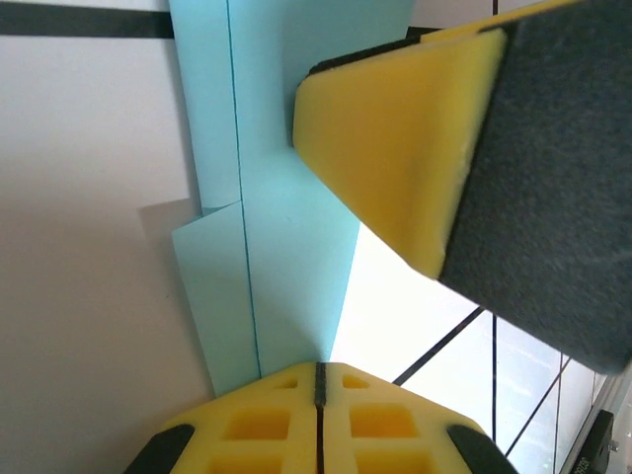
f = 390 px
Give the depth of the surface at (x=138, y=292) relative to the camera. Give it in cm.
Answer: In this image, the depth of the surface at (x=138, y=292) is roughly 6.5 centimetres.
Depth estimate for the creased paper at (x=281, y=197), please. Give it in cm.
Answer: From the viewpoint of this photo, the creased paper at (x=281, y=197) is 8.1 centimetres away.
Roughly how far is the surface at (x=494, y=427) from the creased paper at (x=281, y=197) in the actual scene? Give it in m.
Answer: A straight line from the surface at (x=494, y=427) to the creased paper at (x=281, y=197) would be 0.173 metres long.
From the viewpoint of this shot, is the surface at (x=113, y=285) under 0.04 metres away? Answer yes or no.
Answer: no
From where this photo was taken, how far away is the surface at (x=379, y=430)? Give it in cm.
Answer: Relative to the camera, the surface at (x=379, y=430) sits at a depth of 7.1 centimetres.
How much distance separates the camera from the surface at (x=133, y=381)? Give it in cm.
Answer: The surface at (x=133, y=381) sits 6.7 centimetres from the camera.
